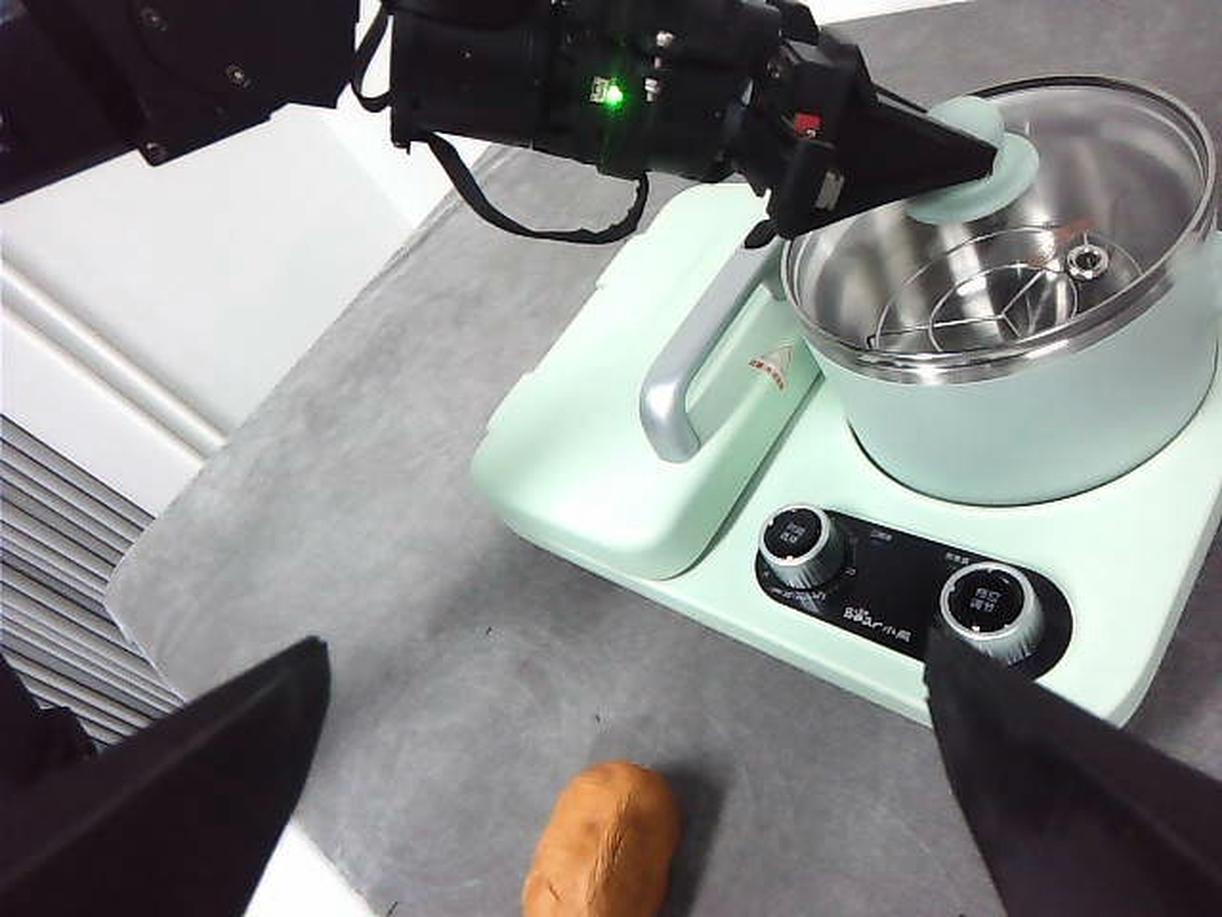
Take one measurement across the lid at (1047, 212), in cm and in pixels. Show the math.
Real span ≈ 14.7 cm
Opposite edges: (852, 368), (1183, 106)
Apparent span = √((1183 − 852)² + (368 − 106)²) = 422 px
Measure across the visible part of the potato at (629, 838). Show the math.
Real span ≈ 6.1 cm
Opposite edges: (541, 838), (678, 838)
Apparent span = 678 − 541 = 137 px
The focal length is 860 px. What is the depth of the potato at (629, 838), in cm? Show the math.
Depth = focal length × real span / apparent span = 860 × 6.1 / 137 = 38.3 cm
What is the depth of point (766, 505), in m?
0.413
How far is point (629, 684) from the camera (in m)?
0.458
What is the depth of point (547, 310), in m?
0.730
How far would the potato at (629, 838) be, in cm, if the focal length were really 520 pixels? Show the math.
Depth = focal length × real span / apparent span = 520 × 6.1 / 137 = 23.2 cm
